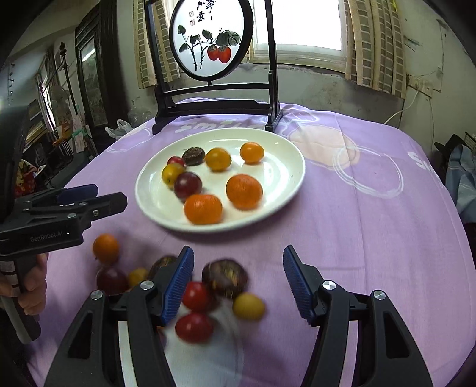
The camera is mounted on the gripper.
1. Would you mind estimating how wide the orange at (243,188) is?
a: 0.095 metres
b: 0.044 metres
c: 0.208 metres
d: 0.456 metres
b
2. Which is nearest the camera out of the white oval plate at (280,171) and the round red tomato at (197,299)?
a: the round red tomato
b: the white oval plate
a
